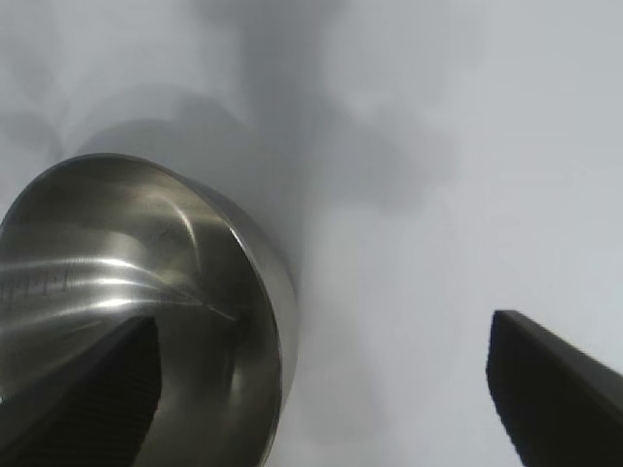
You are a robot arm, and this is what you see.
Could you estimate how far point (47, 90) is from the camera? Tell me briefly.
38.3 cm, roughly.
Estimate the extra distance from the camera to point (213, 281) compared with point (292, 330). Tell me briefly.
Around 6.4 cm deeper.
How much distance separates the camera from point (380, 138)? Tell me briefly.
I'd estimate 30.4 cm.
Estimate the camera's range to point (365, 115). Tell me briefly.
30.6 cm, roughly.
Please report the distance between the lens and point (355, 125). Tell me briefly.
Depth: 30.8 cm.
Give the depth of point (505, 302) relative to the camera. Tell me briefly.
Roughly 28.4 cm from the viewpoint.
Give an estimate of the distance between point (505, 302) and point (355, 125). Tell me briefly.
It's about 13.6 cm.
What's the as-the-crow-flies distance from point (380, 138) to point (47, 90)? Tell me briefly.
Just about 26.0 cm.
